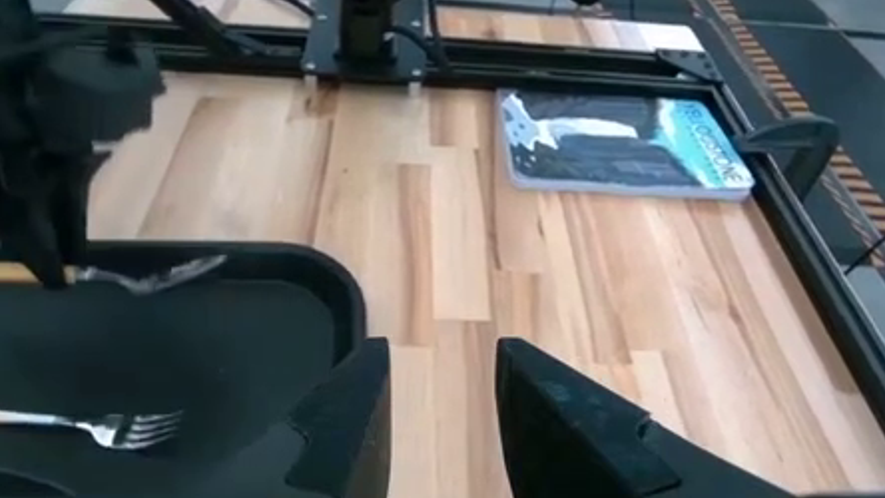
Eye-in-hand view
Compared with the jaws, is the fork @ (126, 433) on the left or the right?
left
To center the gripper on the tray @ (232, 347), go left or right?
left
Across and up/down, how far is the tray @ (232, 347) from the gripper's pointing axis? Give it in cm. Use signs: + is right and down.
(-11.7, 15.6)
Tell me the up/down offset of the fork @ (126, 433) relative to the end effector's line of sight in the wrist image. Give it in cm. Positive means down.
17.8
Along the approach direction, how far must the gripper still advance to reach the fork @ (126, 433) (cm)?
22.2
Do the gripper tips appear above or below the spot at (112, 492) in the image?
above
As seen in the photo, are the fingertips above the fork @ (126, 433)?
yes
